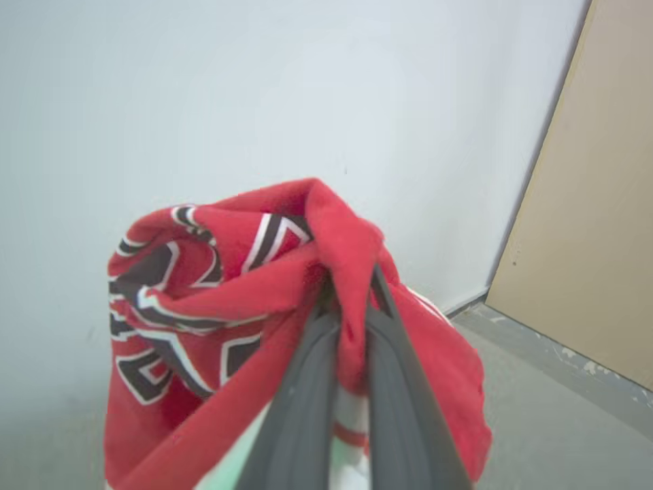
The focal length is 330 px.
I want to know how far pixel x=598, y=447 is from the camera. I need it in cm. 35.4
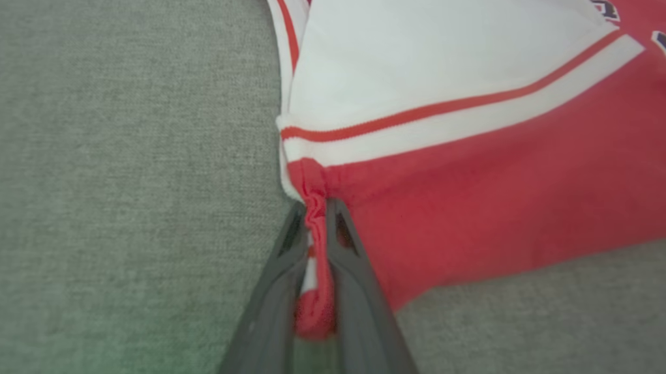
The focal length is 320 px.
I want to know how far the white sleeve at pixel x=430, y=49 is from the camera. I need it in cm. 13.5
